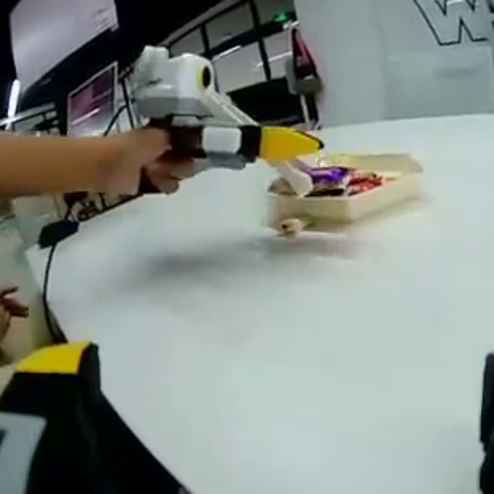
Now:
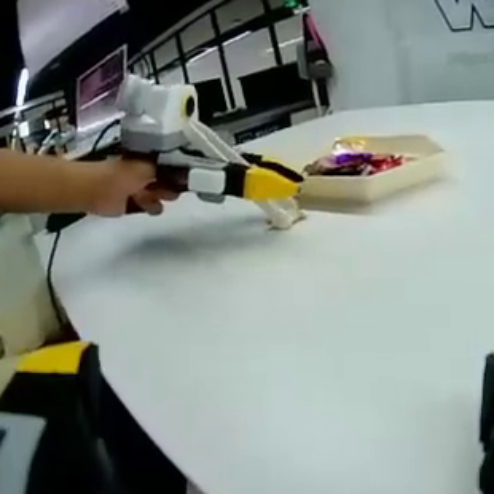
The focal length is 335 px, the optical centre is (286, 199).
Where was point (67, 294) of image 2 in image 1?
[64, 309]
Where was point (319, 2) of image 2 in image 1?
[308, 17]
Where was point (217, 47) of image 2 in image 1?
hidden
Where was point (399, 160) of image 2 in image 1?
[380, 180]
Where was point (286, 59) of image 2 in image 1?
[274, 74]
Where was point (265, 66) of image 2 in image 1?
[254, 80]
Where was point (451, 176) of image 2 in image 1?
[432, 194]
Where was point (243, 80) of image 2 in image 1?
[232, 95]
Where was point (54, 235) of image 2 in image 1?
[49, 249]
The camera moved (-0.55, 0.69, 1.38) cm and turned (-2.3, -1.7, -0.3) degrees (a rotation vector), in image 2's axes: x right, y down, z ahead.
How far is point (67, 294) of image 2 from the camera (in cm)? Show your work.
Match in image 1: (64, 309)
Lens distortion: too large to triangulate
Estimated depth ≈ 28.4 cm
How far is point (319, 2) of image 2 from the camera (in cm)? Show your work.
Match in image 1: (308, 17)
Lens distortion: too large to triangulate
Estimated depth ≈ 250.0 cm
